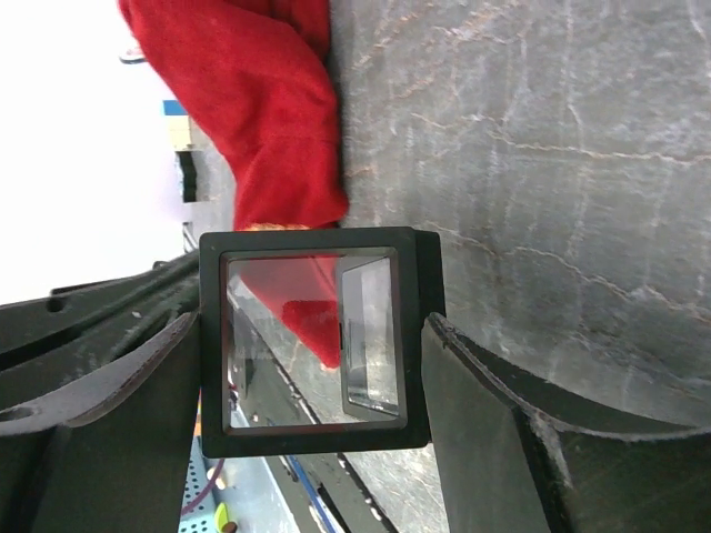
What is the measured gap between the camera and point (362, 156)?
22.8 centimetres

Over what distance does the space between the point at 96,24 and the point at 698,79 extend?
744 millimetres

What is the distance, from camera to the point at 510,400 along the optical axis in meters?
0.083

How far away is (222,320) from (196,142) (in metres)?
0.530

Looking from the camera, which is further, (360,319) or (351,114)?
(351,114)

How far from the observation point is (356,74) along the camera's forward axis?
0.734ft

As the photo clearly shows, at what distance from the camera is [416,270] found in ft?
0.474

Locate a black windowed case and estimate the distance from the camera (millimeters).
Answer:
(314,247), 143 millimeters

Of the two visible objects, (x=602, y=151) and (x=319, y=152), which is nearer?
(x=602, y=151)

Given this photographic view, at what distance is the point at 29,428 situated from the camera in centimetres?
5.8

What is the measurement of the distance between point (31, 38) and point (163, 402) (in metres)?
0.720

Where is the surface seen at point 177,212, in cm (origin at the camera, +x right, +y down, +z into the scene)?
(-29.4, -8.9, 76.9)

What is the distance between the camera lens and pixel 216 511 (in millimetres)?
731

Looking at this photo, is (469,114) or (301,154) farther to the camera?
(301,154)

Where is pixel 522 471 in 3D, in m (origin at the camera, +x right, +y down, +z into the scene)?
(0.026, 0.032, 0.076)

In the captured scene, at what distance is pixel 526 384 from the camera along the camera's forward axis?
0.092 meters

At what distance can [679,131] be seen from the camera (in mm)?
107

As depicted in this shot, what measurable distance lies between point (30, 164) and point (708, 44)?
2.529 feet
